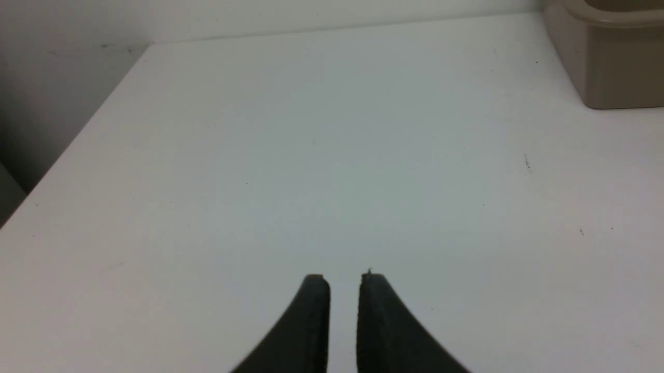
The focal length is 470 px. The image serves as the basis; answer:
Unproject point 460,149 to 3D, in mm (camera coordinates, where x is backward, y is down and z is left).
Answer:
(-368, -34, -98)

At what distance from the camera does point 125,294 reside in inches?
11.41

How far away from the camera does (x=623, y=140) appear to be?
0.355 m

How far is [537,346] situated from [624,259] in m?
0.085

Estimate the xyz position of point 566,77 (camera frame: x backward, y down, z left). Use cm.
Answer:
(-43.2, -10.5, -21.2)

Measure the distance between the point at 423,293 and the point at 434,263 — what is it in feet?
0.078

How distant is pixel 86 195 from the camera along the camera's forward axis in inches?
14.46

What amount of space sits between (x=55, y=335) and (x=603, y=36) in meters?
0.405

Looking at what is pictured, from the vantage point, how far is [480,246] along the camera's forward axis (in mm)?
292

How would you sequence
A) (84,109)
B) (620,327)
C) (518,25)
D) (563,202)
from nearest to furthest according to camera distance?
1. (620,327)
2. (563,202)
3. (518,25)
4. (84,109)

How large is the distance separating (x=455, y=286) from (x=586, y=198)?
119mm

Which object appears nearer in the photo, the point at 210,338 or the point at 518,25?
the point at 210,338

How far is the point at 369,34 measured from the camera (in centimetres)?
54.4

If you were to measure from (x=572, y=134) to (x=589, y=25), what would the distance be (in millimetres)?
82

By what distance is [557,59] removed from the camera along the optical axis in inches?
18.06

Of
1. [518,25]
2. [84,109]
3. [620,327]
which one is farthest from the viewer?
[84,109]

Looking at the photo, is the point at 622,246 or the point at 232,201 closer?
the point at 622,246

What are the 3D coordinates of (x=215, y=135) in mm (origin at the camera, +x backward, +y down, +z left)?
(-415, -50, 106)

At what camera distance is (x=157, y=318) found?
274 mm

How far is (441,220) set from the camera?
31.2 centimetres

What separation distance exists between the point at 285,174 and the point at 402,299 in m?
0.144

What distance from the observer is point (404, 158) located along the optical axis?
14.41 inches

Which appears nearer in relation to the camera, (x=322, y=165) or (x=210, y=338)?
(x=210, y=338)
